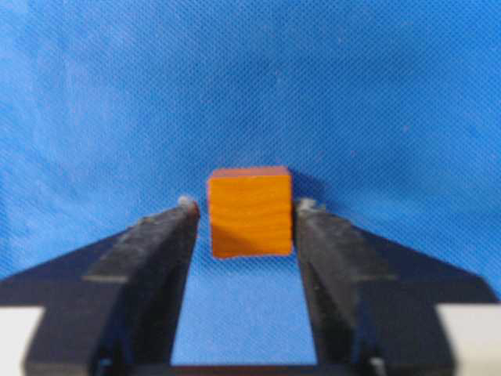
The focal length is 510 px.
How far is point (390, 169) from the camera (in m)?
0.18
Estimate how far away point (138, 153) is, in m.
0.17
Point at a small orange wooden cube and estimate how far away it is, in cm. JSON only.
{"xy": [250, 212], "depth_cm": 16.4}
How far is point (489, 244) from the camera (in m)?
0.18
